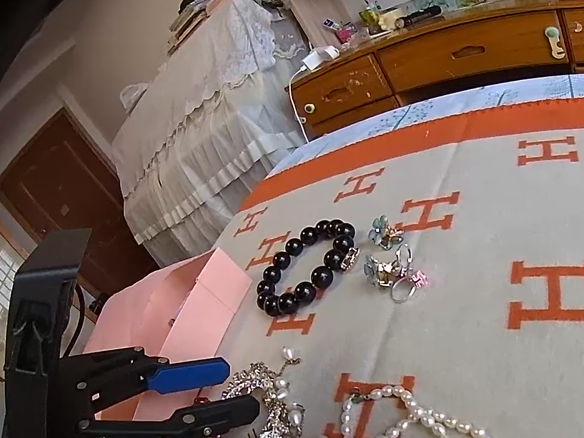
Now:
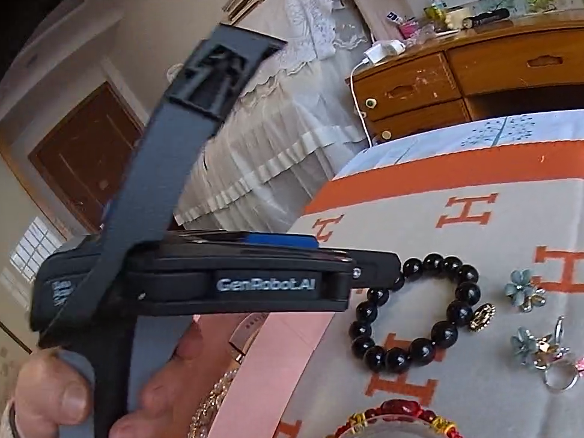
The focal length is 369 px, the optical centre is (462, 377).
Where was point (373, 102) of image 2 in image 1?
[311, 107]
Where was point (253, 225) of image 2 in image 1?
[207, 236]
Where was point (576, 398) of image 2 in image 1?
[415, 304]
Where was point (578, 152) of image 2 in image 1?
[460, 122]
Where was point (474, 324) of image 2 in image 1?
[343, 265]
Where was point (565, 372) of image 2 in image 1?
[408, 286]
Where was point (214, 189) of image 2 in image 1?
[169, 205]
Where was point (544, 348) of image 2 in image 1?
[388, 270]
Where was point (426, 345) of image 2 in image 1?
[307, 287]
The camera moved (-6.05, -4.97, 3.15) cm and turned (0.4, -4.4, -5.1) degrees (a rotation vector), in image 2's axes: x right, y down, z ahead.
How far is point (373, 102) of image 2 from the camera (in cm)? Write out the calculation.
Match in image 1: (311, 107)
Lens distortion: too large to triangulate
Depth ≈ 85.2 cm
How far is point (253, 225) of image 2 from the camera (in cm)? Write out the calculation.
Match in image 1: (207, 236)
Lens distortion: too large to triangulate
Depth ≈ 138.1 cm
